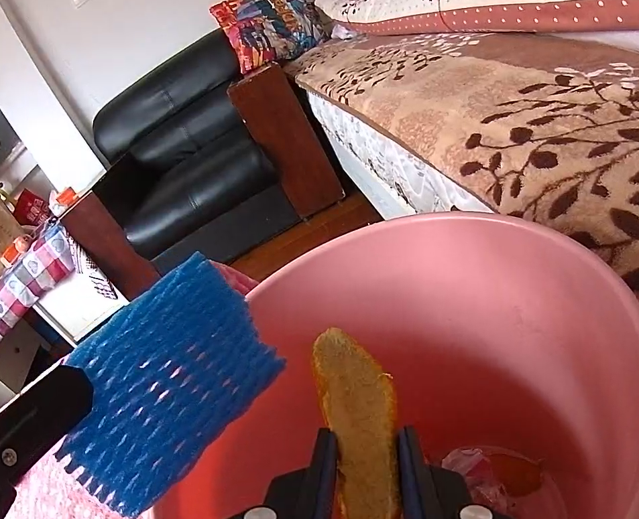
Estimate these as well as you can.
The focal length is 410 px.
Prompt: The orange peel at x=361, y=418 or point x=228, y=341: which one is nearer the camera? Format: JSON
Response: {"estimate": "orange peel at x=361, y=418"}

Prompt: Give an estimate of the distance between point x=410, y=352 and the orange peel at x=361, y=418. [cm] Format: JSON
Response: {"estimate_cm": 15.2}

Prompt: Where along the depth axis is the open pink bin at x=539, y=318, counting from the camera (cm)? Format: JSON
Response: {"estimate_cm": 19.6}

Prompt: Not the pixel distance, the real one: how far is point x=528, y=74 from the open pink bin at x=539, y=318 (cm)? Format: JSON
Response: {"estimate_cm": 31.4}

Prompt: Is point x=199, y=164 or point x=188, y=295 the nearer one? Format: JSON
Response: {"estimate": "point x=188, y=295"}

